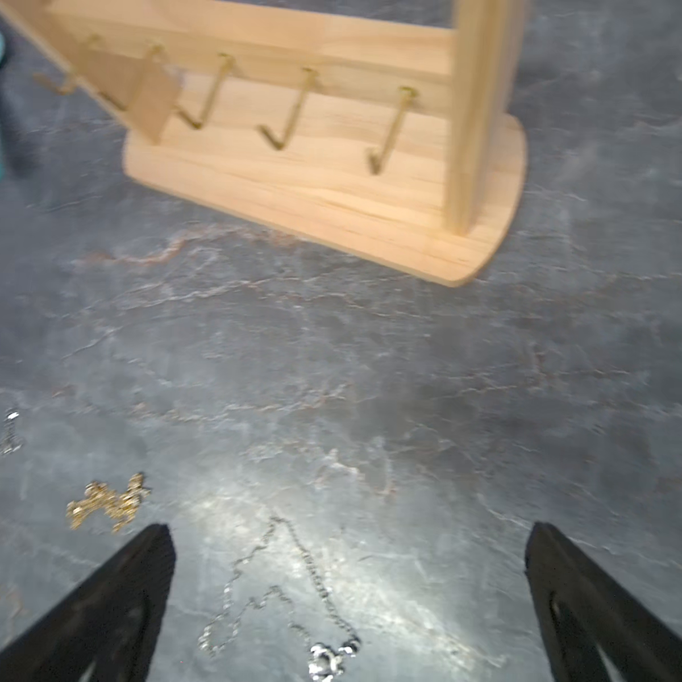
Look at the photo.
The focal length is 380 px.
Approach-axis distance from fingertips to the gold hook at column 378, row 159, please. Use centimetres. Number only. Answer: 16.4
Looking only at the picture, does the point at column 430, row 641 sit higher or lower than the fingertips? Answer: lower
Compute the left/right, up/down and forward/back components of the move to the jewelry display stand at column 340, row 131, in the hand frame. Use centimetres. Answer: left 0.5, up 8.6 and forward 18.2
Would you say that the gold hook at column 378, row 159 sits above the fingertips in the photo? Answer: yes
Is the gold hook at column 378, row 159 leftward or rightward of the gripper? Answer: right
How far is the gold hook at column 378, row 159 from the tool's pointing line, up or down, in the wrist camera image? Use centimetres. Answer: up 7.3
